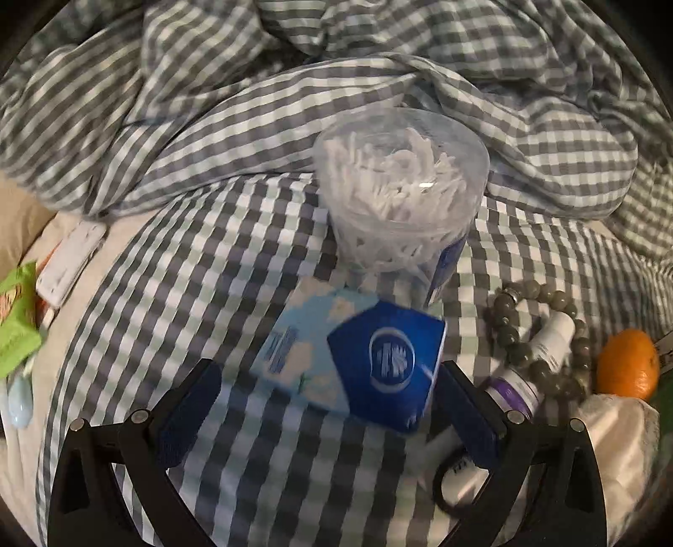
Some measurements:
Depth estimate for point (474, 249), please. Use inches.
Roughly 5.6 inches
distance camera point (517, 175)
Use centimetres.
Roughly 13.8 centimetres
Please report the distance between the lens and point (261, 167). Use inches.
Roughly 6.6 inches
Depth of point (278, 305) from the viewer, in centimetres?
Roughly 13.7 centimetres
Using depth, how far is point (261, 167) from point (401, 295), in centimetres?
Roughly 13.0 centimetres
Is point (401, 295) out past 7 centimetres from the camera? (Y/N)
Y
